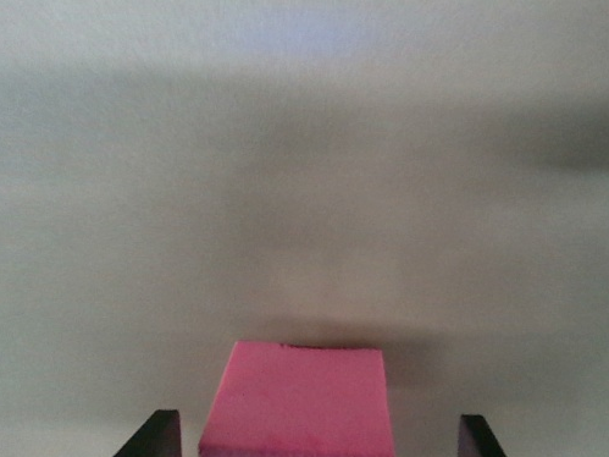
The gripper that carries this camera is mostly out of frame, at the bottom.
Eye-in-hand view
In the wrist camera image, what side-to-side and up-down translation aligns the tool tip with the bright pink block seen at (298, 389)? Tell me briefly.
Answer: Correction is 0.8 cm left and 1.7 cm up.
